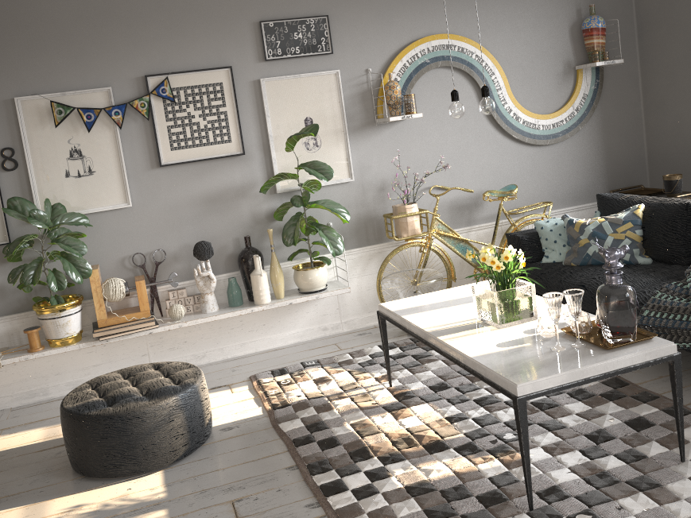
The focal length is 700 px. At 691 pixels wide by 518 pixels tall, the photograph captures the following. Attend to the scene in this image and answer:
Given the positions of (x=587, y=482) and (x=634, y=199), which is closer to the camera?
(x=587, y=482)

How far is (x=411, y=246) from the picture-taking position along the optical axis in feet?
16.7

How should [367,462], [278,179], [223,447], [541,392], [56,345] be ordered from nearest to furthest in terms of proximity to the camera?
1. [541,392]
2. [367,462]
3. [223,447]
4. [56,345]
5. [278,179]

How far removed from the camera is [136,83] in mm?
4556

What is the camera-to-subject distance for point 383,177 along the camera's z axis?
5.18 m

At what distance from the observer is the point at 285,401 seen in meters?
4.02

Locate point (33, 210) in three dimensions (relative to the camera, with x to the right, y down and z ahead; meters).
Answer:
(-1.79, -0.28, 4.03)

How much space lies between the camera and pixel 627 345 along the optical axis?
2808mm

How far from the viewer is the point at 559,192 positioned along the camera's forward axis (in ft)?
18.5

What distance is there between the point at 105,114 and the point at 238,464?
244 centimetres

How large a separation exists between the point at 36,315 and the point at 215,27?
222 centimetres

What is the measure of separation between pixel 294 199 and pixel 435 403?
169cm

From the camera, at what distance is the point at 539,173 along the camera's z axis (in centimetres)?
557

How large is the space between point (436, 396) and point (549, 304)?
1193 mm

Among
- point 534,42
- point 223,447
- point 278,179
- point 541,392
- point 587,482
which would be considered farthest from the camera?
point 534,42

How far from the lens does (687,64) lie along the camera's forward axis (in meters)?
5.24

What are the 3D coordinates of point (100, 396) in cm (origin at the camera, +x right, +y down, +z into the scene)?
(-124, 69, 361)

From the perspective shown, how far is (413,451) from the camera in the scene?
325cm

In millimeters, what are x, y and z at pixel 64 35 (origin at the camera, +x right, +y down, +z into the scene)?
(-1786, -1422, 4382)

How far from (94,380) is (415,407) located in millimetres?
1709

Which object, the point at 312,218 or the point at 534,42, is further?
the point at 534,42

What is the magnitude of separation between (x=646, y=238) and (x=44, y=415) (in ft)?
12.7

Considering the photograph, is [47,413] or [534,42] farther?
[534,42]
